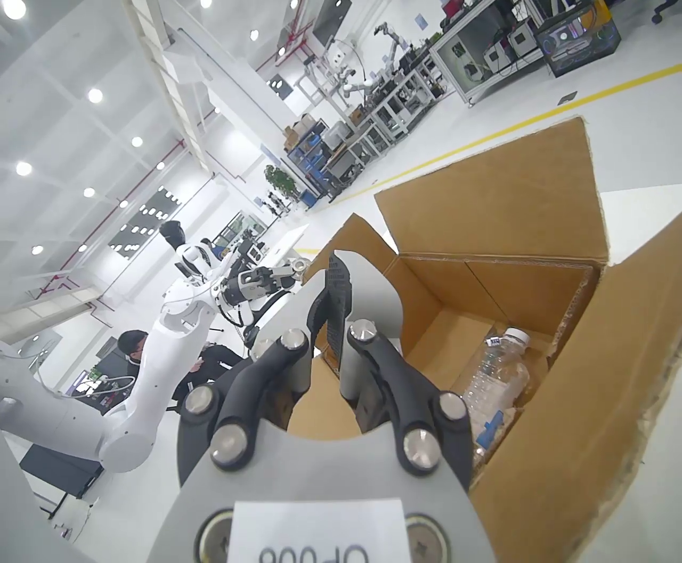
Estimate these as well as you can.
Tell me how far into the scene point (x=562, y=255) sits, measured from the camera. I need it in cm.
Approximately 22.4 cm.
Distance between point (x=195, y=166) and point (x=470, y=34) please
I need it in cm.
About 767.7 cm apart.
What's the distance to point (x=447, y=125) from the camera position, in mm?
Its depth is about 3393 mm.
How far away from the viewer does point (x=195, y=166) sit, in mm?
It's 7738 mm away.
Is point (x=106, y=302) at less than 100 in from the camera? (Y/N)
N
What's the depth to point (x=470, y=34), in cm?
Close to 271.4 cm.
